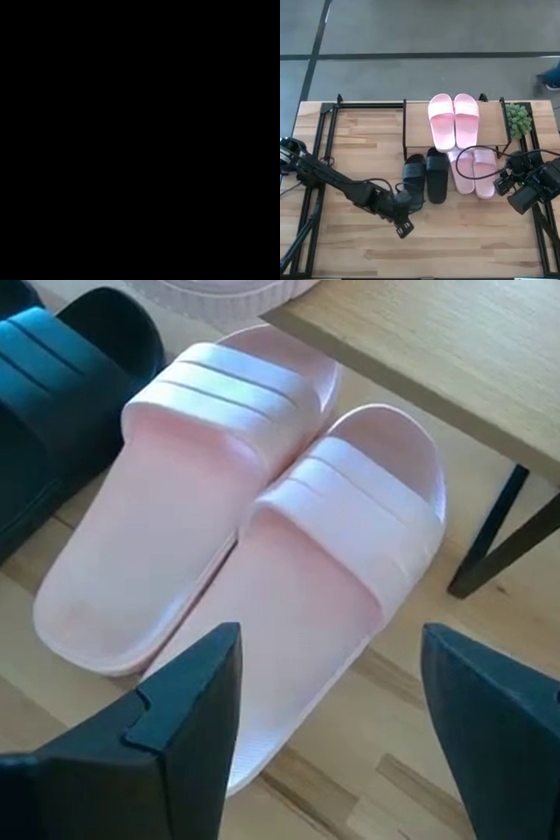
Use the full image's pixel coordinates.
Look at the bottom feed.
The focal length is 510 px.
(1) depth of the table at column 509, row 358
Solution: Close to 7.3 inches.
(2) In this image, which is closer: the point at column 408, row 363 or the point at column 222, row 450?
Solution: The point at column 408, row 363 is nearer.
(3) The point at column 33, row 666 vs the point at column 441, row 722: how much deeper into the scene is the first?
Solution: 7.6 inches behind.
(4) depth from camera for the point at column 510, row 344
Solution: I'd estimate 7.3 inches.
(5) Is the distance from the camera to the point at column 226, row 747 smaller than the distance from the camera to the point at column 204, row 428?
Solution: yes
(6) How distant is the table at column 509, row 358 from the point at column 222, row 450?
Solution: Best guess: 6.1 inches.
